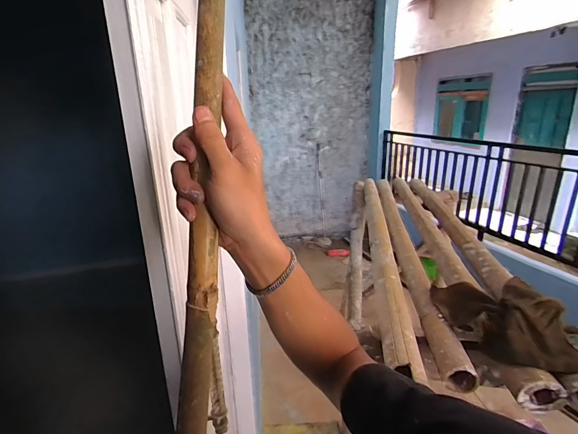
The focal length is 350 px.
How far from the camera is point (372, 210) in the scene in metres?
1.580

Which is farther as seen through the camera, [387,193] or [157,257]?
[387,193]

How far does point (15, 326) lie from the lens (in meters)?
2.127

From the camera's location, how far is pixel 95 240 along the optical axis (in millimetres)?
2569

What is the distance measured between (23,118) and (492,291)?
2656mm

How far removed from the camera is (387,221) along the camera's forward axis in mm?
1509

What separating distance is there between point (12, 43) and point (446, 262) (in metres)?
2.565

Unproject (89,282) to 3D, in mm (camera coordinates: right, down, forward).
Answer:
(-1412, 467, 2373)

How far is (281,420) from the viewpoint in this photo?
176.4 centimetres

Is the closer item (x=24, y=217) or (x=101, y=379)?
(x=101, y=379)

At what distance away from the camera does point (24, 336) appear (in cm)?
207.7

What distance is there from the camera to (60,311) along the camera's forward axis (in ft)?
7.592

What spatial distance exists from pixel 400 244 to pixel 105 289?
203.0cm

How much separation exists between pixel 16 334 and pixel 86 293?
46.4cm

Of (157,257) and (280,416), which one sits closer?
(157,257)

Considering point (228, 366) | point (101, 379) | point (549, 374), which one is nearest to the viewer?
point (549, 374)

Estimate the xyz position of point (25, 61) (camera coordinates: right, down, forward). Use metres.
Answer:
(-1.610, -0.950, 2.016)

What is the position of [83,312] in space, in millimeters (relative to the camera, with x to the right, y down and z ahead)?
(-1311, 610, 2136)

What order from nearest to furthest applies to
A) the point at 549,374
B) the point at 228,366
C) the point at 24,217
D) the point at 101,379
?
the point at 549,374 → the point at 228,366 → the point at 101,379 → the point at 24,217

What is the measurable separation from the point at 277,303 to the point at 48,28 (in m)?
2.517

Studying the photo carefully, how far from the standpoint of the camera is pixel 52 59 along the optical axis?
81.78 inches

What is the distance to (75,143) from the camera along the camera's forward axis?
2.321 meters

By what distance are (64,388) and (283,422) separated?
1.242 m
